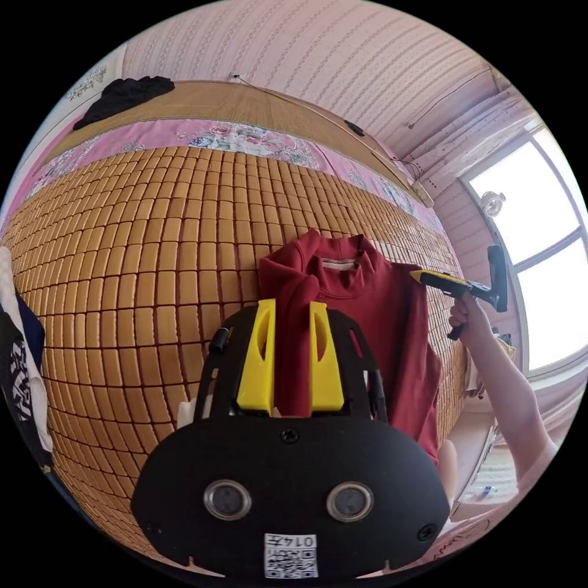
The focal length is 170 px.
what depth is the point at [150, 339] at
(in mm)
It's about 158 millimetres away.

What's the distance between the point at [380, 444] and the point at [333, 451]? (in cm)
About 1.6 centimetres.

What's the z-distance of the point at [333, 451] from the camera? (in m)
Its depth is about 0.041 metres.

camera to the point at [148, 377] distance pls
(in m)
Somewhere near 0.144 metres.

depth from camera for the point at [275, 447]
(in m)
Approximately 0.042 metres.

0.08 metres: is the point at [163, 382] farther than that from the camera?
Yes.

